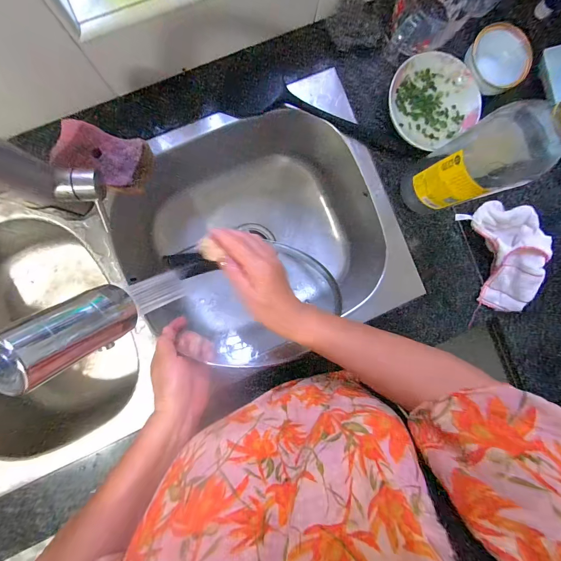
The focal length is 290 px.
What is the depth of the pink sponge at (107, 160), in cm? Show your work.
Opposite edges: (56, 141), (150, 171)
Physical size ~ 14.0 cm
Apparent size = sqrt((150 - 56)**2 + (171 - 141)**2) = 99 px
Depth = focal length * physical size / apparent size = 290 * 14.0 / 99 = 41.0 cm
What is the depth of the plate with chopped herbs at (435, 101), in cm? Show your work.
Opposite edges: (434, 50), (433, 151)
Physical size ~ 16.3 cm
Apparent size = sqrt((434 - 433)**2 + (151 - 50)**2) = 101 px
Depth = focal length * physical size / apparent size = 290 * 16.3 / 101 = 46.8 cm
